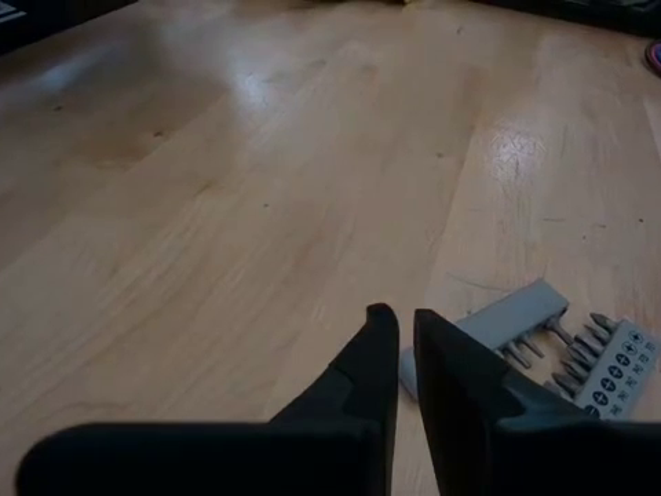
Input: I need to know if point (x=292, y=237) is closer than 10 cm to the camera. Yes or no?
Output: no
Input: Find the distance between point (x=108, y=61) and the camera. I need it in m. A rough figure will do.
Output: 0.35 m
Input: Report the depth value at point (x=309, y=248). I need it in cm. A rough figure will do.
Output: 22 cm
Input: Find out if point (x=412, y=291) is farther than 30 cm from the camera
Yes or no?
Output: no
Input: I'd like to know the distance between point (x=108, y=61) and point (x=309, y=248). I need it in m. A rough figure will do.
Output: 0.25 m
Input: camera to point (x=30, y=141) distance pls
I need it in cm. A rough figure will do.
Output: 27 cm
